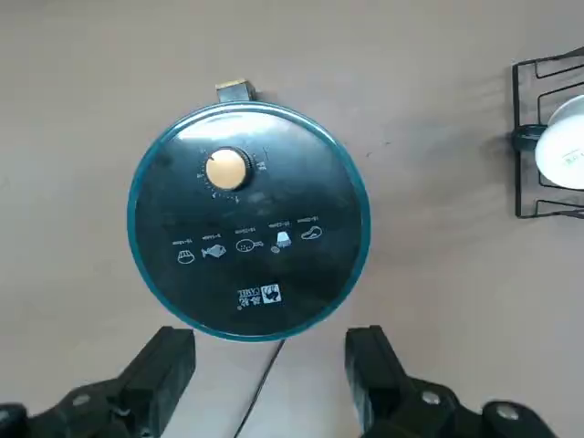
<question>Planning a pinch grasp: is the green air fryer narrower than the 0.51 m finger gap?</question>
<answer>Yes.</answer>
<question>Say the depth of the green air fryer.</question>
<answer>0.297 m.</answer>
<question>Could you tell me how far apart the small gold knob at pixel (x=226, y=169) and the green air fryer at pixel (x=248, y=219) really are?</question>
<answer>0.048 m.</answer>
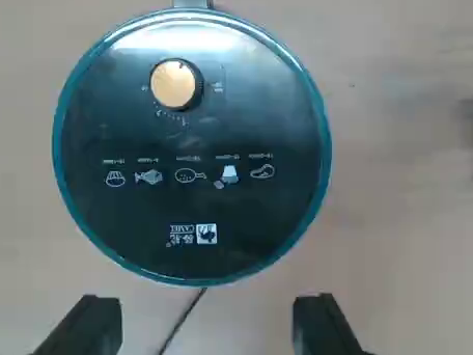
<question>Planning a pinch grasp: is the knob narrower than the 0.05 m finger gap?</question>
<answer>Yes.</answer>
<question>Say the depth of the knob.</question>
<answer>0.266 m.</answer>
